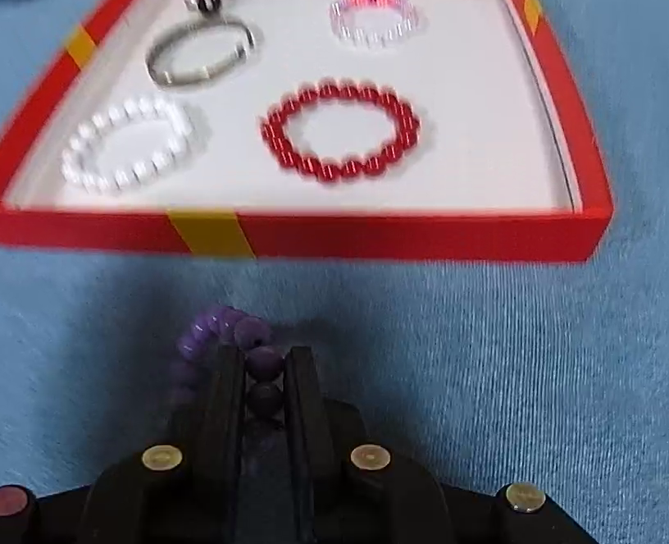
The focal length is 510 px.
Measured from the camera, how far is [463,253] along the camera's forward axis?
0.172 m

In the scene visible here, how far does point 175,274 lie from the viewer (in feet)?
0.613

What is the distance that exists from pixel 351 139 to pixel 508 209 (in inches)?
2.86

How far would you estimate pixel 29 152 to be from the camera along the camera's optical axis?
0.225 metres

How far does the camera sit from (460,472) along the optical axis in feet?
0.454

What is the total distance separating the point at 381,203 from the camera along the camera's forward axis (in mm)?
191

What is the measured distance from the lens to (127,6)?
0.306 m

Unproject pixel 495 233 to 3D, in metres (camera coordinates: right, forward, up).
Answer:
(0.054, 0.161, 0.012)

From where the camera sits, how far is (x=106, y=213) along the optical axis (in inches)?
6.72

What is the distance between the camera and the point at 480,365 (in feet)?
0.511

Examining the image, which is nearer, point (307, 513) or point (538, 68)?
point (307, 513)

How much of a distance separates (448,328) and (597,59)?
18.8cm

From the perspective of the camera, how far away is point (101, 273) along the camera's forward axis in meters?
0.191

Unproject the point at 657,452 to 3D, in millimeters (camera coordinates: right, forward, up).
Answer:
(106, 131, -59)

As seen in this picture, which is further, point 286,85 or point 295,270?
point 286,85

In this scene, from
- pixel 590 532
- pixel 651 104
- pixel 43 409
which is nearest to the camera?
pixel 590 532

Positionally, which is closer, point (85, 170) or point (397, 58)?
point (85, 170)

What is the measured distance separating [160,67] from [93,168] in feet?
0.268

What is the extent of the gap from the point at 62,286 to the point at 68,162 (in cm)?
6.9

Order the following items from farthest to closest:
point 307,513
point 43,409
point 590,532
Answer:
point 43,409
point 590,532
point 307,513

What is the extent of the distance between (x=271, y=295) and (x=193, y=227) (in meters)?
0.037

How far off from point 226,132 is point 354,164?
0.067 m

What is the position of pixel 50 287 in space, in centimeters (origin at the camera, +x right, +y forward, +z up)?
(-12.0, 18.9, -0.9)
